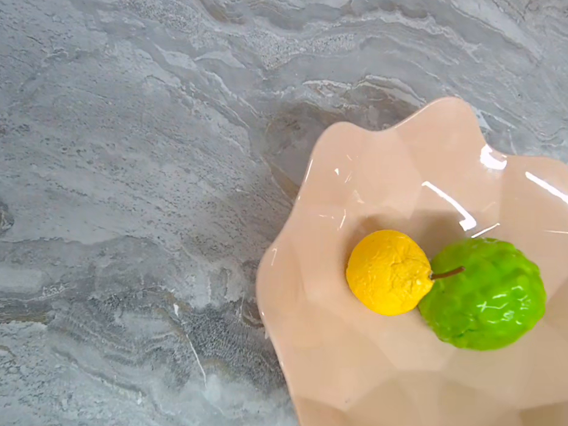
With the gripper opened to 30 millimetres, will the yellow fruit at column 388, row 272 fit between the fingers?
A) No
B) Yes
A) No
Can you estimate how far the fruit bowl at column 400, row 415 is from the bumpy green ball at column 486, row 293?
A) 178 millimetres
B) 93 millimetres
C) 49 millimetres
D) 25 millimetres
B) 93 millimetres
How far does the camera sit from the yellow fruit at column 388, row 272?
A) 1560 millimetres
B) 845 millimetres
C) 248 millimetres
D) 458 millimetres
C) 248 millimetres
